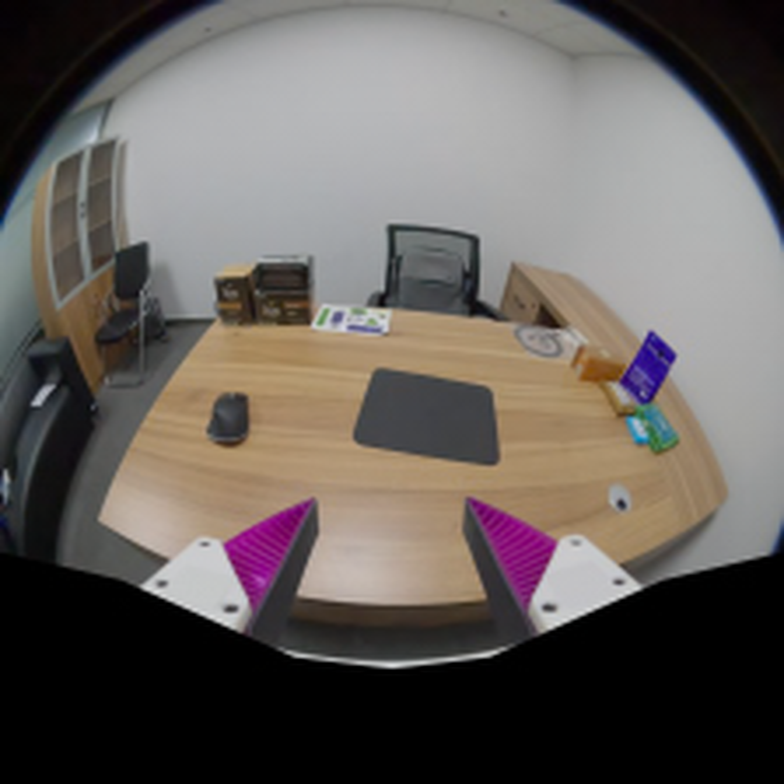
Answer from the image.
Which is closest to the camera between the dark mouse mat and the office chair?
Looks like the dark mouse mat.
How long is the dark mouse mat please? Measure in centimeters.
25.8 centimeters.
